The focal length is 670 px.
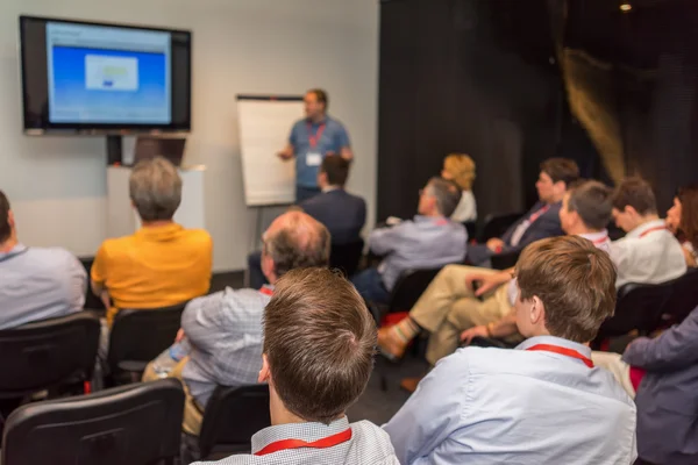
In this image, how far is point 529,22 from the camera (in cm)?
588

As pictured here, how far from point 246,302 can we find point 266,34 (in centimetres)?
509

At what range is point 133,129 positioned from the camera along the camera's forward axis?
5711 mm

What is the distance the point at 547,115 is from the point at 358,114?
2.37 m

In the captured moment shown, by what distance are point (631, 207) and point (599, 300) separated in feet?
6.64

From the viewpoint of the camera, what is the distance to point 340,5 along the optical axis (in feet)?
23.6

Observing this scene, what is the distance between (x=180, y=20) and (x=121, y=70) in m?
0.89

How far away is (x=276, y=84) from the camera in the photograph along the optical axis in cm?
685

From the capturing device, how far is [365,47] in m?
7.48

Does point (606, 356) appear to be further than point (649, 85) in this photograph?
No

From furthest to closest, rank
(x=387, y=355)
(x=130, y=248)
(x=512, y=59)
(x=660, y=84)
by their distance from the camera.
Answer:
(x=512, y=59)
(x=660, y=84)
(x=387, y=355)
(x=130, y=248)

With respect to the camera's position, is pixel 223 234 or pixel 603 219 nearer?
pixel 603 219

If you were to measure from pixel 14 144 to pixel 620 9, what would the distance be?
16.1 feet

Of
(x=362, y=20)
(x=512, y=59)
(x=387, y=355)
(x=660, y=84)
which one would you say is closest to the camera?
(x=387, y=355)

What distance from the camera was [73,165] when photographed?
5809 millimetres

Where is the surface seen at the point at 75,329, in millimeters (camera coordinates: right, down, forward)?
(-1017, 360, 2504)

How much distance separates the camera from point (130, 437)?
181 centimetres

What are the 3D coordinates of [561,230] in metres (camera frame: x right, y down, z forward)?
(1.30, -0.01, 4.14)

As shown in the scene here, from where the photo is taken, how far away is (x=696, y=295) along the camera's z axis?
336cm

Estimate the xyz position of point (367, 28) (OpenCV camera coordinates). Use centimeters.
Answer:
(20, -226, 745)

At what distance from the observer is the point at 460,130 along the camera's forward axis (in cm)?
671

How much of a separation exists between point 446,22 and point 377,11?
1.09 metres
